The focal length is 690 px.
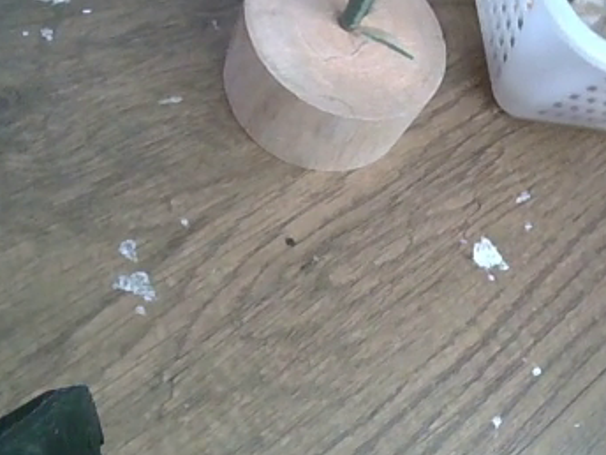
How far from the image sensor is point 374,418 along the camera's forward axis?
0.946 feet

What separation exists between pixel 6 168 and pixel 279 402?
5.59 inches

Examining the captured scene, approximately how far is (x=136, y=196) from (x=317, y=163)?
8.0cm

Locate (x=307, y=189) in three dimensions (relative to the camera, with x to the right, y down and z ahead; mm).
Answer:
(3, -18, 320)

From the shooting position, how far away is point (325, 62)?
0.940 feet

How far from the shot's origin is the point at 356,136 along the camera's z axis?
29.7cm

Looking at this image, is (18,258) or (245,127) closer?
(18,258)

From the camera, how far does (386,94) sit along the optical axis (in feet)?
0.952

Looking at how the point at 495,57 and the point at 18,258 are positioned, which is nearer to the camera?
the point at 18,258

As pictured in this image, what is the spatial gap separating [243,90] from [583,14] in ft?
0.756

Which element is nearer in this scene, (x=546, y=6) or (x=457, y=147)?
(x=546, y=6)

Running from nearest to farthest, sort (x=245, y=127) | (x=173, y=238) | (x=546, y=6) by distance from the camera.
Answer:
(x=546, y=6) → (x=173, y=238) → (x=245, y=127)

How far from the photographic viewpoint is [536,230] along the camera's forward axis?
346 millimetres

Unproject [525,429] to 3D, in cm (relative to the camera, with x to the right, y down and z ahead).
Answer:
(9.9, 9.0, 30.4)

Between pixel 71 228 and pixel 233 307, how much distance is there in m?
0.071

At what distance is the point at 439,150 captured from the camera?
348 mm

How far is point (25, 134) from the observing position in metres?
0.295

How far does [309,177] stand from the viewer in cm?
32.2

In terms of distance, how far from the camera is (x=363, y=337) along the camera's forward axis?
0.300 meters

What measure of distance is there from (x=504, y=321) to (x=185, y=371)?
14.6 centimetres

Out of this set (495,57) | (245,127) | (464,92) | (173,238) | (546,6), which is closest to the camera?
(546,6)

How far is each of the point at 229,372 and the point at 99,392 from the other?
47 millimetres

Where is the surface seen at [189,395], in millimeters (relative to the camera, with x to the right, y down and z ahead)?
(-42, 63, 274)
